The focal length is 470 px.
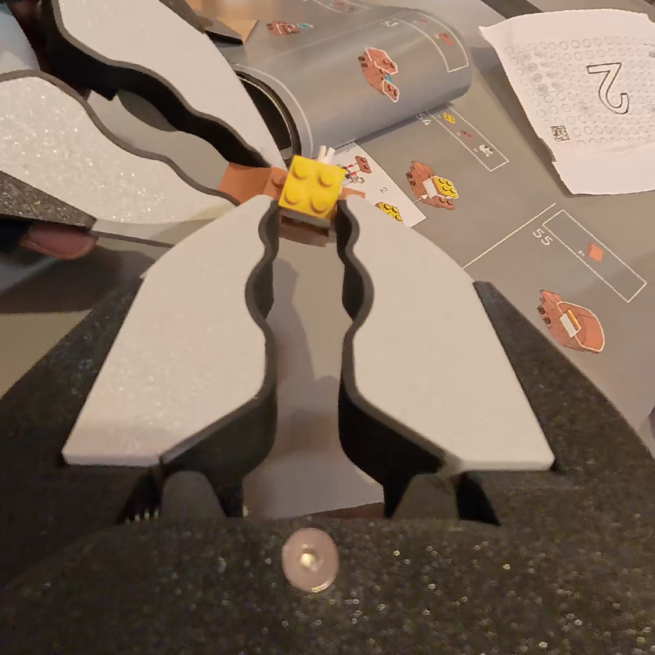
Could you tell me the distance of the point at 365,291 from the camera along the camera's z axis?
93 millimetres

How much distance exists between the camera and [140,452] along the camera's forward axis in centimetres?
6.7

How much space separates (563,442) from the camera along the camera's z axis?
0.072 metres

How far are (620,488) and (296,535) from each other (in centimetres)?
4.3

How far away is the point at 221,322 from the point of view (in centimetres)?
8.5

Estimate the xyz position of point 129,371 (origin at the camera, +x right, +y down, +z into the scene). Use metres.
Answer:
(-0.032, 0.006, 0.076)

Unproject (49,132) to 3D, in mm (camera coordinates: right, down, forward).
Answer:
(-71, -50, 110)

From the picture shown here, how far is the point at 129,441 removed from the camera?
6.8 centimetres

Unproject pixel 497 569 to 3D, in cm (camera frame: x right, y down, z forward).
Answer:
(1.8, 2.4, 5.6)

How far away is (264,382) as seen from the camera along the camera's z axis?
0.076m

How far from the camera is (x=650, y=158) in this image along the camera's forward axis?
28.8 centimetres

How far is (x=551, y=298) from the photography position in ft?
0.758

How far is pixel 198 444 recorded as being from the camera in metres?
0.069

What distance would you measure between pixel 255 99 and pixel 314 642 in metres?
0.264
